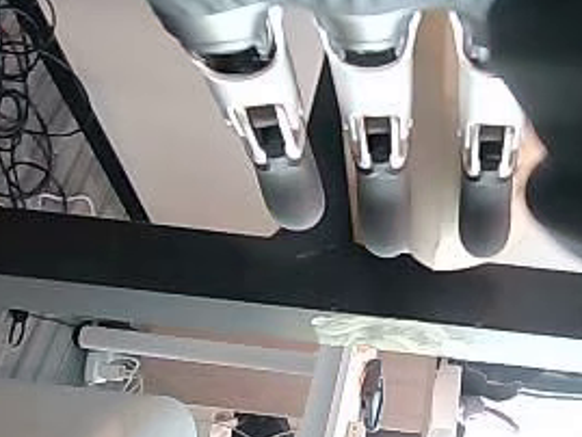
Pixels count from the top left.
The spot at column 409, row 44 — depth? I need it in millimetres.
103
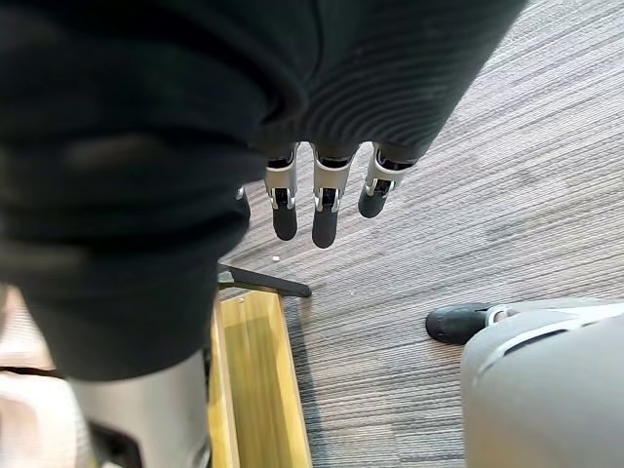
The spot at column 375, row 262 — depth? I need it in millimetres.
573
